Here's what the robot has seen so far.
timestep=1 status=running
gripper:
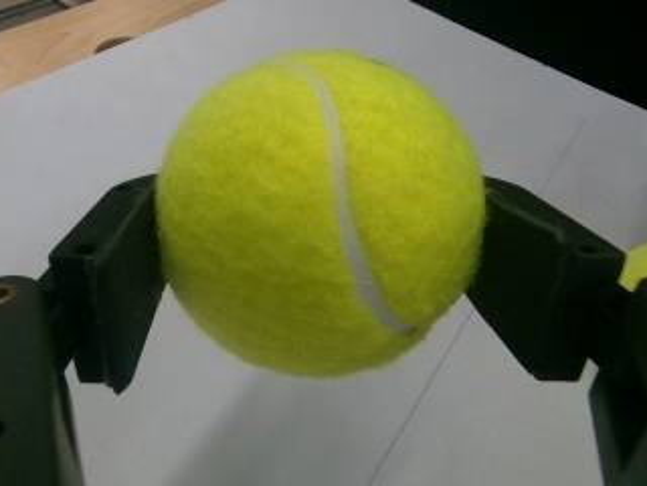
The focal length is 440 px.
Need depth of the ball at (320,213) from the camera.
Around 5.8 cm.

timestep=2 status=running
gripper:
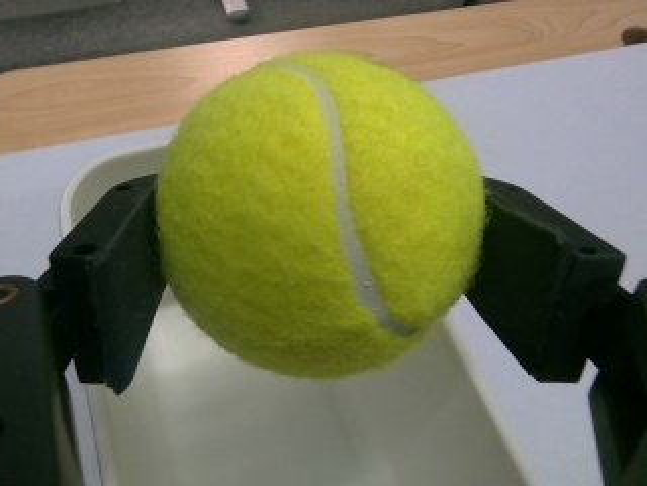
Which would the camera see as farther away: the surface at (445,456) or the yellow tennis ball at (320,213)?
It would be the surface at (445,456).

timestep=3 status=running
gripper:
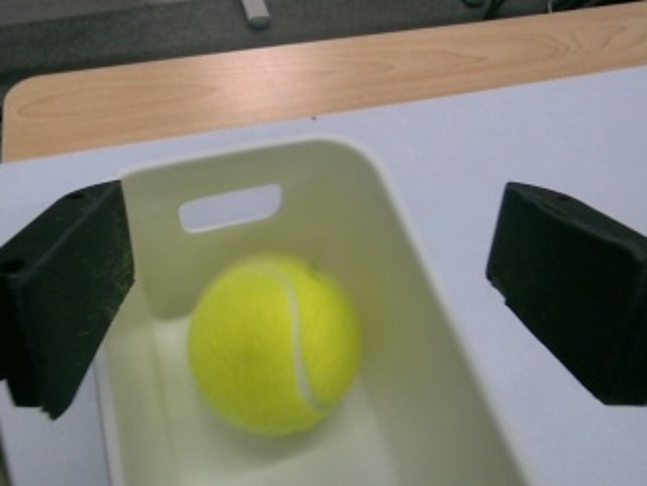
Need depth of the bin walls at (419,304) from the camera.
I'd estimate 14.0 cm.

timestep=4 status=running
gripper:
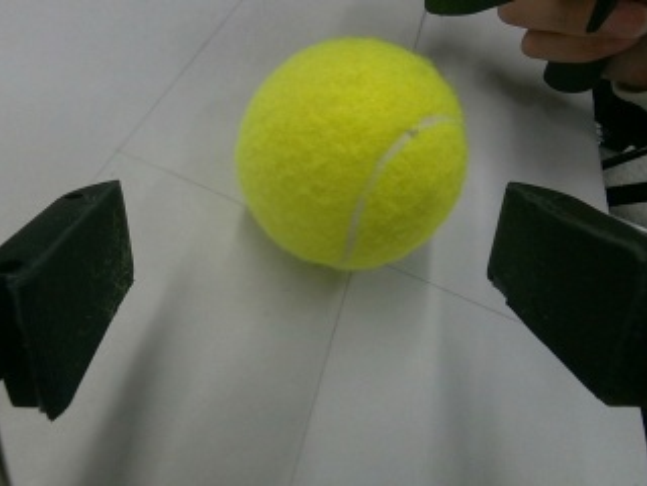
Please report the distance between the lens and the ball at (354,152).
10.2 cm, roughly.

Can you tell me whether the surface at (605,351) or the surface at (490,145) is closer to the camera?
The surface at (605,351) sits closer.

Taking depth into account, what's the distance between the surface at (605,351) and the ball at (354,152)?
Somewhere around 6.1 cm.

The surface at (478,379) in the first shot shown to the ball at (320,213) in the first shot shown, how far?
That's roughly 18.1 cm.

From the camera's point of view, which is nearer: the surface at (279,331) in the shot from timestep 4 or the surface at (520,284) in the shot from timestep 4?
The surface at (520,284) in the shot from timestep 4 sits closer.

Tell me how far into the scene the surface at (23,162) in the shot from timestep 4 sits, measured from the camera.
That's 13.5 cm.

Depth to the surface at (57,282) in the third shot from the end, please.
I'd say 6.7 cm.

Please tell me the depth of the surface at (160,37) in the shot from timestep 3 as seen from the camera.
It's about 131.8 cm away.

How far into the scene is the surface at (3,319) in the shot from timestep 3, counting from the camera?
I'd say 6.0 cm.

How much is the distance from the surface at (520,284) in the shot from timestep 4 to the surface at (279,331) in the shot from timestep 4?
The distance is about 6.9 cm.

